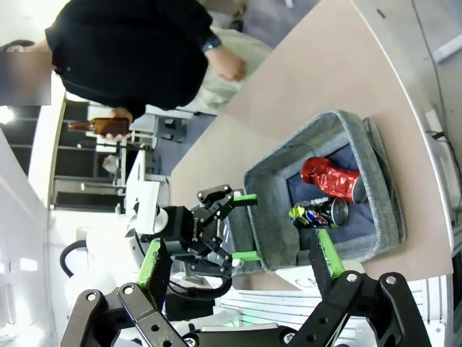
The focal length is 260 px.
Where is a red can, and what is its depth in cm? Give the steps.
Location: (330, 178)
Edges: (328, 195), (340, 167)
Span in the image = √((340 − 328)² + (195 − 167)²) = 30 px
Real span ≈ 5.1 cm
Depth = focal length × real span / span in the image = 260 × 5.1 / 30 = 44.2 cm
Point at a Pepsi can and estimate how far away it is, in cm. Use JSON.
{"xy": [320, 213], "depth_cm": 43.5}
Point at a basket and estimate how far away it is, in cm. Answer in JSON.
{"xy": [386, 210], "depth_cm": 31.1}
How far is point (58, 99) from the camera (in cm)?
432.9
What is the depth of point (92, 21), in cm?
60.0
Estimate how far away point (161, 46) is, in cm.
72.4
